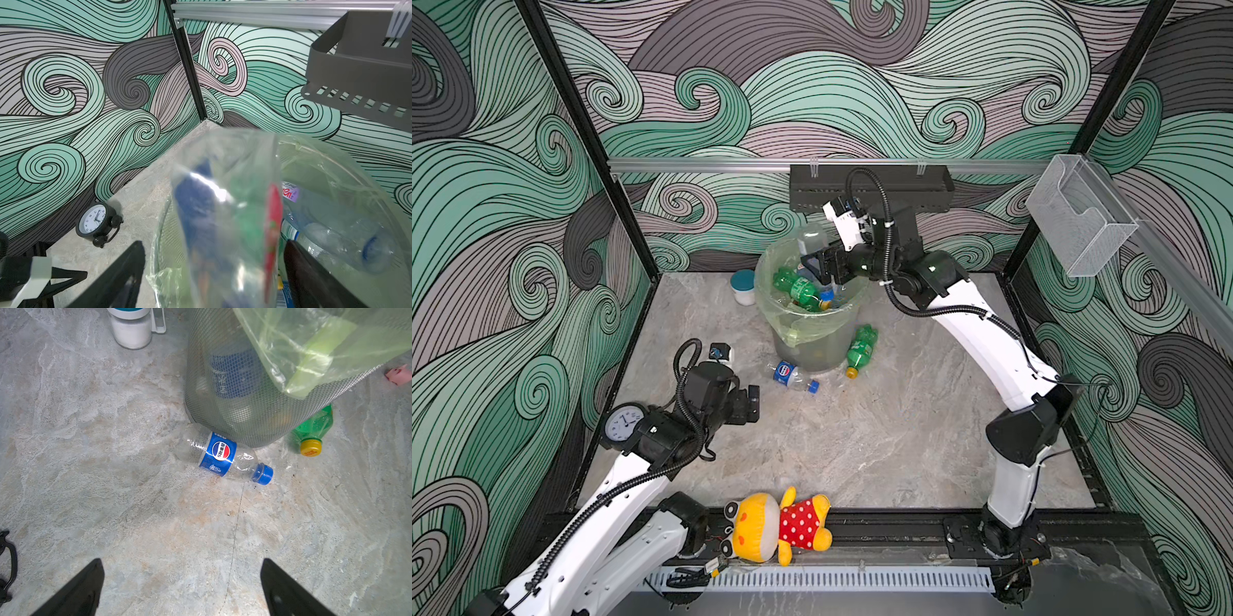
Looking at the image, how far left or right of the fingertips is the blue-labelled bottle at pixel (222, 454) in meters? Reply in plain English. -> Estimate: 0.062 metres to the right.
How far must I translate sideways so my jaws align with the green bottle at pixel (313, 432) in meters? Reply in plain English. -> My estimate is 0.233 metres to the right.
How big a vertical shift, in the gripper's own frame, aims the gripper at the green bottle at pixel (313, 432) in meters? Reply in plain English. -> Should be 0.003 metres up.
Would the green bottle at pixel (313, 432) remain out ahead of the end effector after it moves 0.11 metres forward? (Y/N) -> Y
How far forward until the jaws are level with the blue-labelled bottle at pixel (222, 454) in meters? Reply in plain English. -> 0.173 metres ahead.
